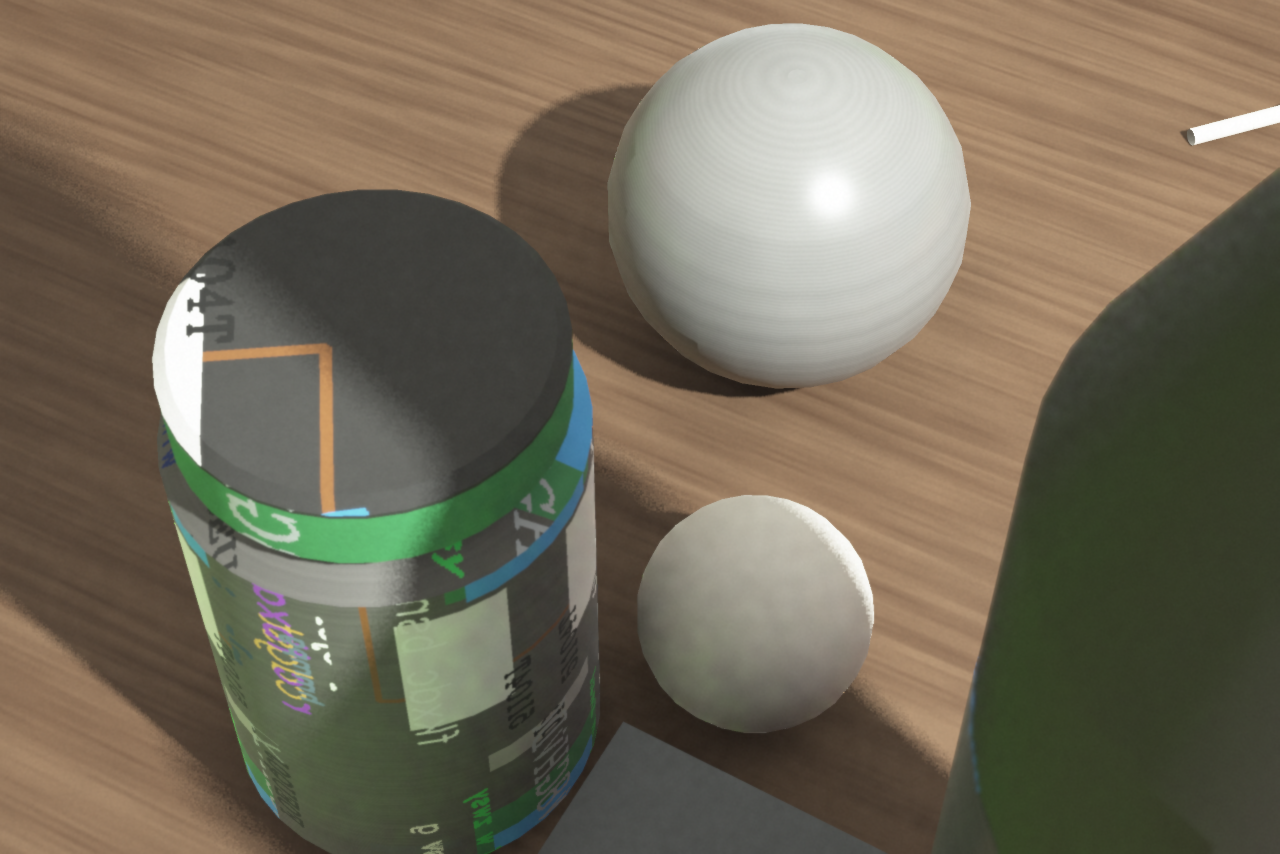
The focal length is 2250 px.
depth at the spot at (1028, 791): 20 centimetres
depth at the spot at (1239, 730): 17 centimetres
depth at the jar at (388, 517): 29 centimetres
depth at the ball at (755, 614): 36 centimetres
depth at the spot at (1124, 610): 17 centimetres
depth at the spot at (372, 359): 30 centimetres
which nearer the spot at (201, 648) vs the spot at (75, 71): the spot at (201, 648)
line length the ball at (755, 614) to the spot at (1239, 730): 19 centimetres
